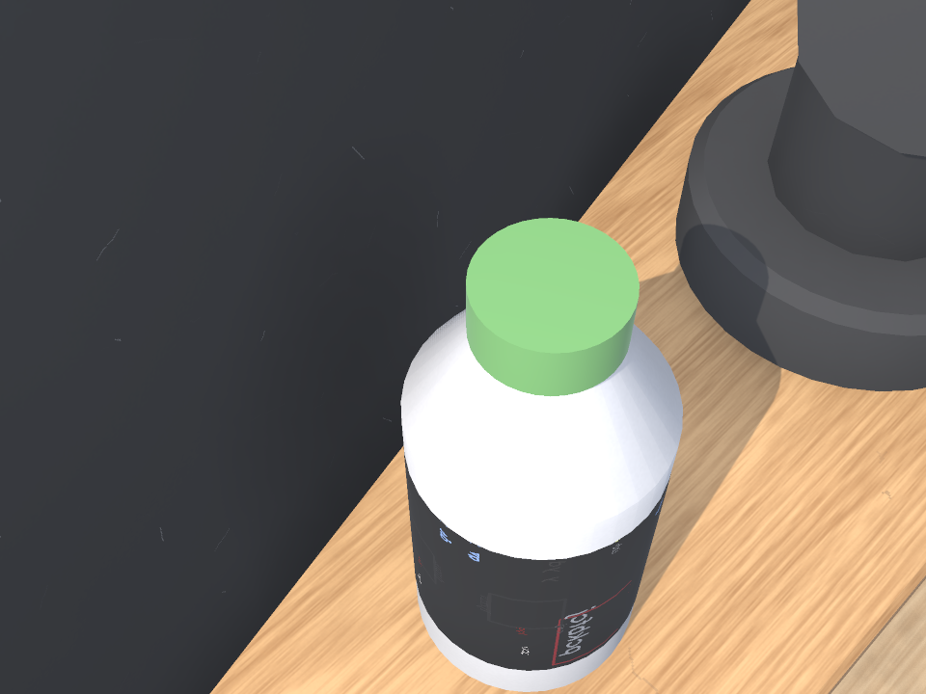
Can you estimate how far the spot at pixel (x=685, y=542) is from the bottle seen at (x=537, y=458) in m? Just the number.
0.115
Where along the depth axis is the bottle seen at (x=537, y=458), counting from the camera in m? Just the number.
0.210
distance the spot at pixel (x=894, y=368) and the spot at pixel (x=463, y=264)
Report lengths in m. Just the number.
0.125
